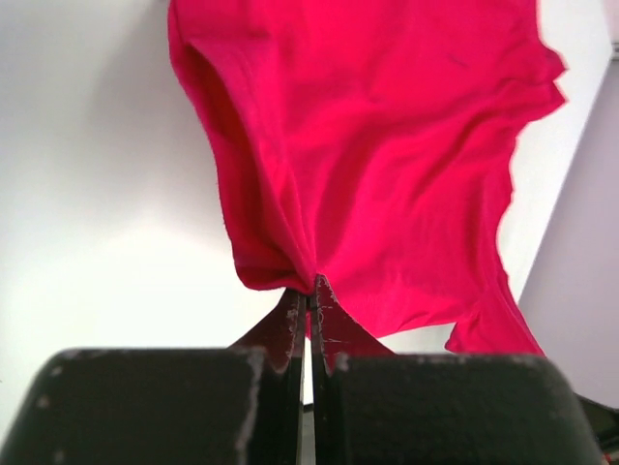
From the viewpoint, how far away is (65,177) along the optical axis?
0.210 meters

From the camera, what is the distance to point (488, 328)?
500 mm

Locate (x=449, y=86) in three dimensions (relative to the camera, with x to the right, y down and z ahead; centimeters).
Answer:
(14.2, -15.5, 39.2)

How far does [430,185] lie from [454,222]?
0.241ft

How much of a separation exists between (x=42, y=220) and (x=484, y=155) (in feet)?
1.461

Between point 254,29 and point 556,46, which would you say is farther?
point 556,46

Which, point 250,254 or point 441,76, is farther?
point 441,76

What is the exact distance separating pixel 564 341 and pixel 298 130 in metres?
0.812

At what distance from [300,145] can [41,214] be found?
17.2 centimetres

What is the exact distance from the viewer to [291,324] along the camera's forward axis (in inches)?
3.64

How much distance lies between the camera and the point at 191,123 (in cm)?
24.8

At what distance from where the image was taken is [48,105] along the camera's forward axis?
195 millimetres

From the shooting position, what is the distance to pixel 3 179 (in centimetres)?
19.2

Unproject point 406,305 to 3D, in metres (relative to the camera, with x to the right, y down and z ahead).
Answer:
(0.098, 0.073, 0.395)

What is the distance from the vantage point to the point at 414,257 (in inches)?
15.75

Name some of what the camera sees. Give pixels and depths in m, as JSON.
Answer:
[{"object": "cloth", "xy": [387, 156], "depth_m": 0.346}]

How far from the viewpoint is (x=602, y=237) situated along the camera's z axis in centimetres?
77.6

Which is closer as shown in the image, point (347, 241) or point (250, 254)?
point (250, 254)
